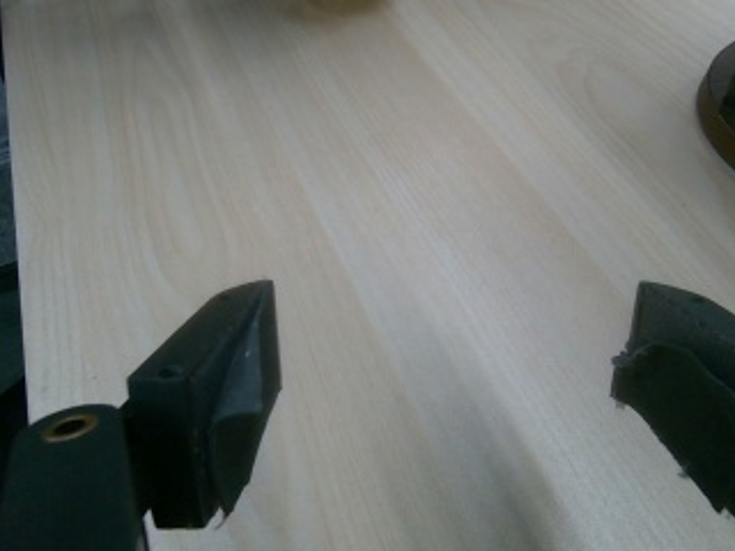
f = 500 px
In this image, which is closer: pixel column 513, row 175 or pixel column 584, row 285? Answer: Pixel column 584, row 285
In this image, which is closer: pixel column 267, row 109 or pixel column 593, row 244? Answer: Pixel column 593, row 244
In this image, which is closer: pixel column 49, row 306 or pixel column 517, row 67? Answer: Pixel column 49, row 306
Tell me how far into the scene pixel column 423, row 138 sits, measured from the camera. Answer: About 21.3 cm
How far are pixel column 513, row 175 and pixel column 49, row 306 from each other? Answer: About 17.8 cm
